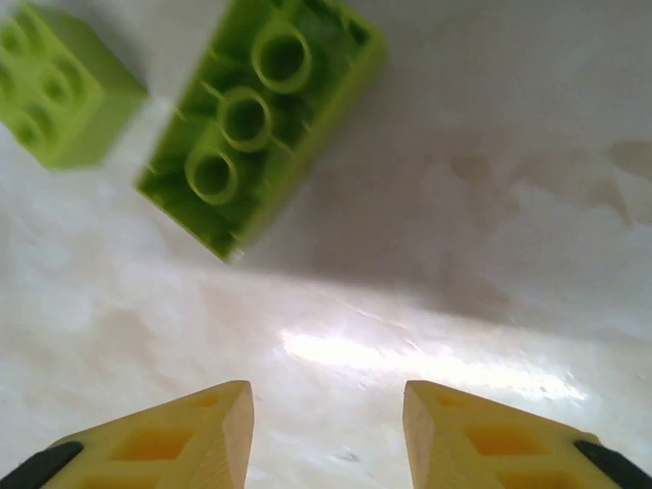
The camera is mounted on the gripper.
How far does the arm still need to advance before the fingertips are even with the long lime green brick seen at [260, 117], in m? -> 0.036 m
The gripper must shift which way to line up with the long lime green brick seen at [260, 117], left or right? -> left
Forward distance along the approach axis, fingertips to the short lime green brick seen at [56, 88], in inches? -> 1.8 in
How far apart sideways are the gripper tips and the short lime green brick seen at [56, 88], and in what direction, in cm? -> left 7.2 cm
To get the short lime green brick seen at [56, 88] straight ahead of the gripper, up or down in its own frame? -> up
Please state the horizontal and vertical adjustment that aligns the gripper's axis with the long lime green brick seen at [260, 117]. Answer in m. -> left 0.017 m / up 0.058 m
